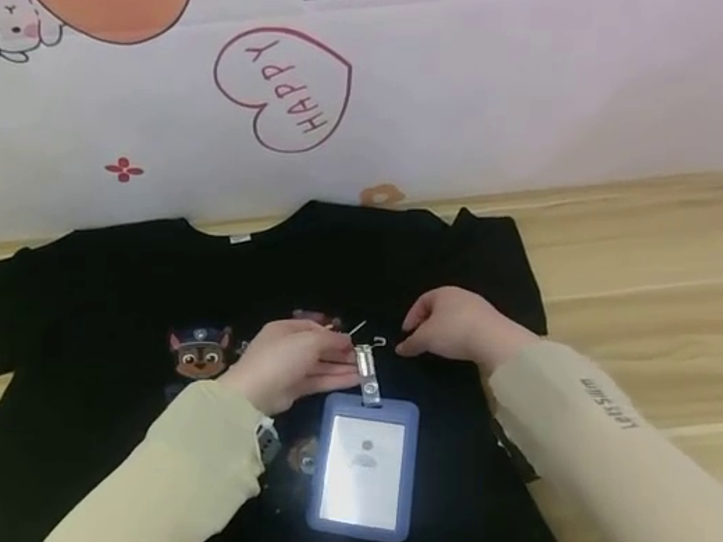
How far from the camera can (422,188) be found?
2.237 ft

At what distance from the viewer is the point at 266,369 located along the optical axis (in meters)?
0.432

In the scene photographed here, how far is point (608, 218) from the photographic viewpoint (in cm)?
69.1

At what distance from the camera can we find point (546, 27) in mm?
561

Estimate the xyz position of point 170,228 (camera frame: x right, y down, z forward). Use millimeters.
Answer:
(-195, -49, 656)

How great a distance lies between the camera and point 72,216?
62.6 centimetres

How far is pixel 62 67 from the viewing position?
0.500 m

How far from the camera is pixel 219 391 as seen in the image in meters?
0.406

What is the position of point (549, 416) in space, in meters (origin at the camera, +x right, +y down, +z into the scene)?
(0.101, 0.089, 0.386)

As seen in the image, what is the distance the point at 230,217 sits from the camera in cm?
66.0

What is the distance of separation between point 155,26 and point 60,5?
0.069 metres

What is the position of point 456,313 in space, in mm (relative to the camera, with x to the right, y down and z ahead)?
(64, 33, 475)

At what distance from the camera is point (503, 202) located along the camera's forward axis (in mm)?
694
